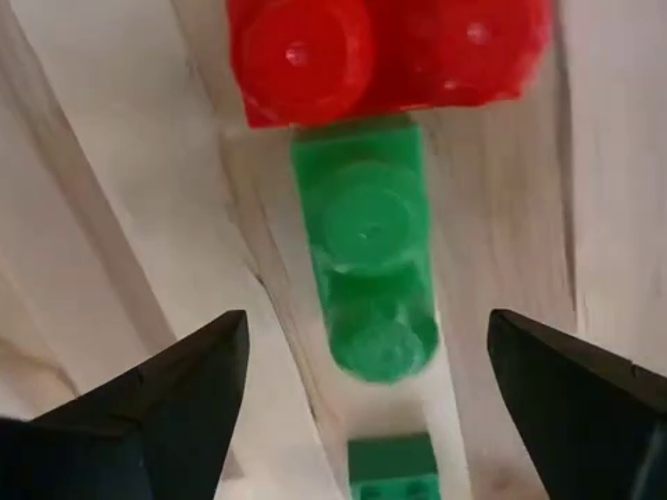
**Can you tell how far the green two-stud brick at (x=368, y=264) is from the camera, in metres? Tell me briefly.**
The camera is 0.10 m from the green two-stud brick at (x=368, y=264).

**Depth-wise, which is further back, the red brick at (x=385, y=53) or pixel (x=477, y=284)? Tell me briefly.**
Farther: pixel (x=477, y=284)

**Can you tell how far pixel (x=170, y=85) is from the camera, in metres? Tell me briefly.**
It's 0.12 m away.

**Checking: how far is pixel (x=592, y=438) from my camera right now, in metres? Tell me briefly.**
0.07 m or so.

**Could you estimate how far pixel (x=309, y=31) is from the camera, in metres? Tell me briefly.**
Depth: 0.08 m.

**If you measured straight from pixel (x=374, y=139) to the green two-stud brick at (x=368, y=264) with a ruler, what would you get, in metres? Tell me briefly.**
0.03 m or so.

